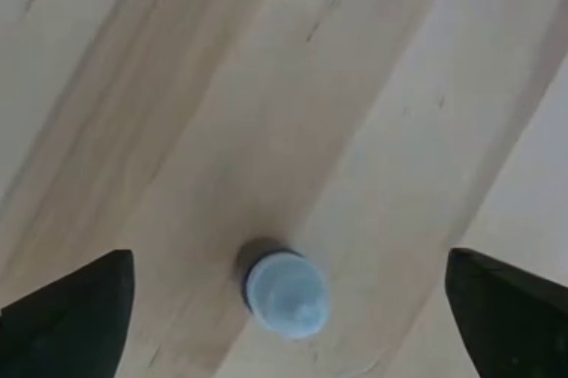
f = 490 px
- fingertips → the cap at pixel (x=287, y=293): 7 mm
